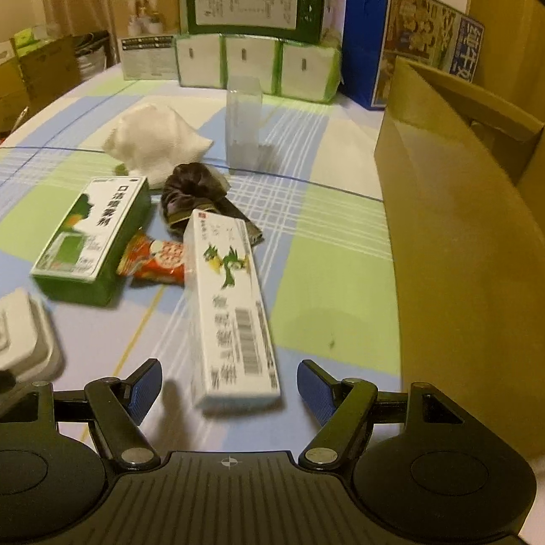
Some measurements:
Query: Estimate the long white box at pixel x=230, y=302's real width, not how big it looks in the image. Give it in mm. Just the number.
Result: 40
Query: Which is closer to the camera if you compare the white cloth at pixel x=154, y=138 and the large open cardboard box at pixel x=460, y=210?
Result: large open cardboard box
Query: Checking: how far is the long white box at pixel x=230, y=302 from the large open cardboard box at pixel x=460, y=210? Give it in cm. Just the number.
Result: 13.3
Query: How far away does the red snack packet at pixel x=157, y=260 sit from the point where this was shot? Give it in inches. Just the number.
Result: 8.2
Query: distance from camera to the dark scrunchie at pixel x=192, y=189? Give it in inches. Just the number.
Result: 9.1
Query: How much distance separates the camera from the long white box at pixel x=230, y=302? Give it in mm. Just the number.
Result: 171
